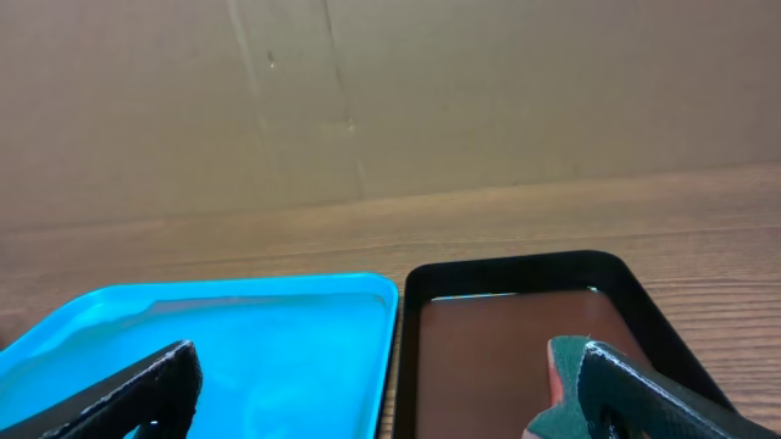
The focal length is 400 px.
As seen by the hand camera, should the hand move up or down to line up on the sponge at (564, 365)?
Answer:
down
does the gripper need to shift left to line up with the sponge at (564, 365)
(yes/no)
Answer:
no
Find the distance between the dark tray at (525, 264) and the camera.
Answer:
36.5 centimetres
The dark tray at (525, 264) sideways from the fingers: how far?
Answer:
12.6 centimetres right
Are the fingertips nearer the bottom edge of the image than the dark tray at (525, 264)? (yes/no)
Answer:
yes
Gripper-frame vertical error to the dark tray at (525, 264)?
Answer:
11.9 centimetres down
